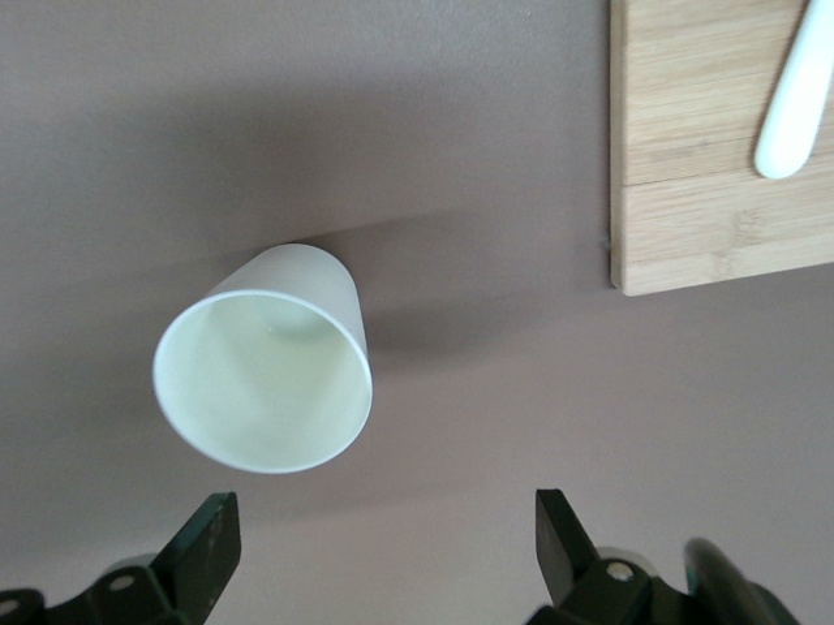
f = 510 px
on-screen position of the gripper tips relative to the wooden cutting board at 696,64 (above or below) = below
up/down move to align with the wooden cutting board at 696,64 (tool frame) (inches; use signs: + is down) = -6.1
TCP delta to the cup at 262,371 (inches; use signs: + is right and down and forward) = (-2.4, -1.0, +2.7)
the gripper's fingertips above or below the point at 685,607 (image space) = above
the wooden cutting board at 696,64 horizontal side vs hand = right
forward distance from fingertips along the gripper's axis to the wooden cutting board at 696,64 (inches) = 2.1
